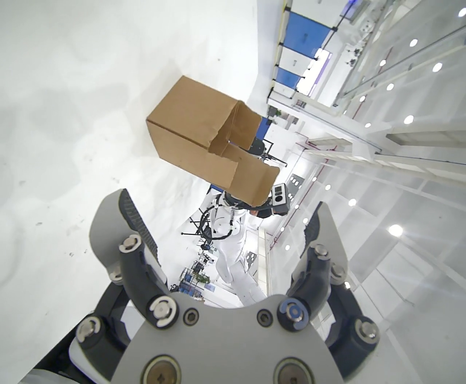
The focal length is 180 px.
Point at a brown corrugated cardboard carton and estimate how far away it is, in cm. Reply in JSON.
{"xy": [196, 126], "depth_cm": 19.9}
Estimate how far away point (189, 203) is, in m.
0.587
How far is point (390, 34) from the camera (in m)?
4.342
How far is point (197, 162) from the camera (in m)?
0.225
